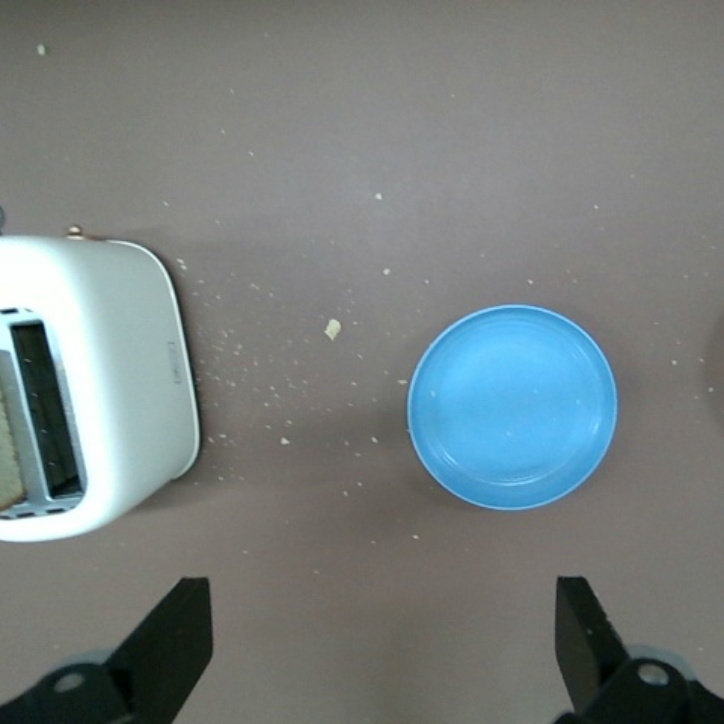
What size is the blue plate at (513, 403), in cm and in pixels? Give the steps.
Physical size ≈ 19.8 cm
Edge pixels: (439, 481), (586, 334)
Size in pixels = √((586 - 439)² + (481 - 334)²) = 208 px
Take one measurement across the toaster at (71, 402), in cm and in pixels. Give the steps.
Physical size ≈ 21.1 cm
Edge pixels: (38, 237), (96, 527)
Size in pixels = √((96 - 38)² + (527 - 237)²) = 296 px
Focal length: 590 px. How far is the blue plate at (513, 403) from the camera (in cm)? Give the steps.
Distance from the camera = focal length × physical size / size in pixels = 590 × 19.8 / 208 = 56.2 cm
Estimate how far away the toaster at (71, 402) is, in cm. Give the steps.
Distance from the camera = focal length × physical size / size in pixels = 590 × 21.1 / 296 = 42.1 cm
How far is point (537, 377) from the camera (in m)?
0.57
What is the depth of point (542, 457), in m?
0.58
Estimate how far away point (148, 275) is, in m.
0.51
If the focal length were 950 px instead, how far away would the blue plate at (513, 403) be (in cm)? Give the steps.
Distance from the camera = focal length × physical size / size in pixels = 950 × 19.8 / 208 = 90.4 cm
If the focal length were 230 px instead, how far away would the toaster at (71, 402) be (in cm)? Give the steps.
Distance from the camera = focal length × physical size / size in pixels = 230 × 21.1 / 296 = 16.4 cm
